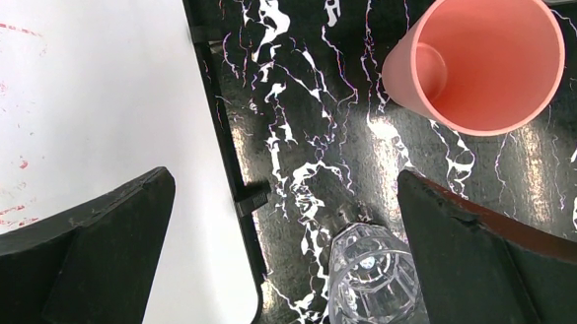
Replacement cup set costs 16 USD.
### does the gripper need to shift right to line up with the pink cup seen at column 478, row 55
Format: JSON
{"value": true}

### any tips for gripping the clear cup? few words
Grip gently, avoid squeezing hard.

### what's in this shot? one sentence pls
A gripper's two dark jaws over a black marble-patterned surface with a pink cup, a clear cup and a white board with red marks.

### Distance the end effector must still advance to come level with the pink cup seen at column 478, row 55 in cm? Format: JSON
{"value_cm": 14.8}

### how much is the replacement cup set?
The replacement cup set costs 16 USD.

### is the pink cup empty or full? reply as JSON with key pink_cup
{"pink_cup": "empty"}

